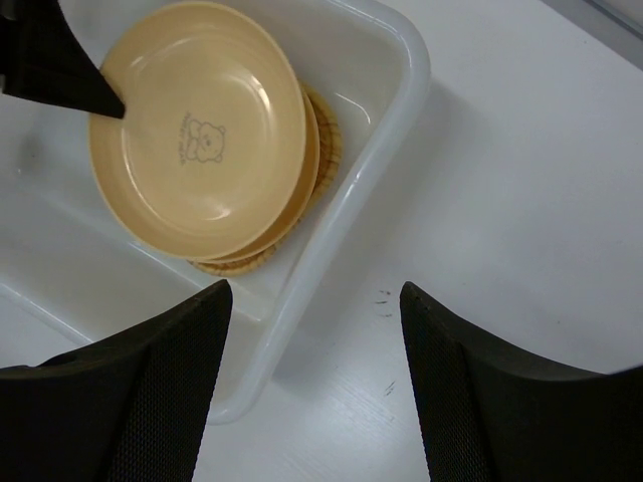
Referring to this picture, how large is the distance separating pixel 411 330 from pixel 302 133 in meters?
0.21

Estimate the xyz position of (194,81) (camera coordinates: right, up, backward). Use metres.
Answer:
(-0.119, 0.136, -0.342)

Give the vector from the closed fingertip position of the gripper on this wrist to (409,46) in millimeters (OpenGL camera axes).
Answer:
(53, 133, -84)

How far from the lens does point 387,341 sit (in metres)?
0.39

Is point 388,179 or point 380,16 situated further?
point 388,179

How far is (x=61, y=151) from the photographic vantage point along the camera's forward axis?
1.358 ft

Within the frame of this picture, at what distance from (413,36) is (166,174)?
24.6 cm

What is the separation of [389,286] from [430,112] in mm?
166

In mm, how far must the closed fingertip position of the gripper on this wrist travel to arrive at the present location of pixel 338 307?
248

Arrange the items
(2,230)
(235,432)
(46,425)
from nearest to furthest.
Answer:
1. (46,425)
2. (2,230)
3. (235,432)

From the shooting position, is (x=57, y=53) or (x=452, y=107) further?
(x=452, y=107)

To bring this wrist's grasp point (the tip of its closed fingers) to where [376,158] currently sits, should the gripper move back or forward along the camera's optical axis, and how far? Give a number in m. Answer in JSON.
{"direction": "forward", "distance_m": 0.096}

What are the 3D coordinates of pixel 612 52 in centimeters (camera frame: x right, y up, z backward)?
(24.0, 15.8, -33.2)

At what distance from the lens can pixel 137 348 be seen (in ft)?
0.27

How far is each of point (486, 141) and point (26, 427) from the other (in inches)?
14.56

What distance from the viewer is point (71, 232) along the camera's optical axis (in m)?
0.38

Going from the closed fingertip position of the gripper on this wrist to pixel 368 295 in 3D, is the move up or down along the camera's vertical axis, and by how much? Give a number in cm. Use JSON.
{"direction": "down", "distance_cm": 3.7}

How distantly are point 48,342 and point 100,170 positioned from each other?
235 millimetres

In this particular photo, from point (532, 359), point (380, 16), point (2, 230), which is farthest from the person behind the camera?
point (2, 230)

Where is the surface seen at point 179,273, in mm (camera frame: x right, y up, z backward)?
(-156, -37, -407)

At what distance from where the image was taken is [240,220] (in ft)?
1.15

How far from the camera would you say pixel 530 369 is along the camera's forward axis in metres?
0.07

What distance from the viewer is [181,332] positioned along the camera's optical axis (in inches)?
3.88

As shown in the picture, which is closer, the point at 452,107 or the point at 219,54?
the point at 219,54

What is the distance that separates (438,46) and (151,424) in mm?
367

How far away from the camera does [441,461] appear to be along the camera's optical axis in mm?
93

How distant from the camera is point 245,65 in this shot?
32.5 centimetres
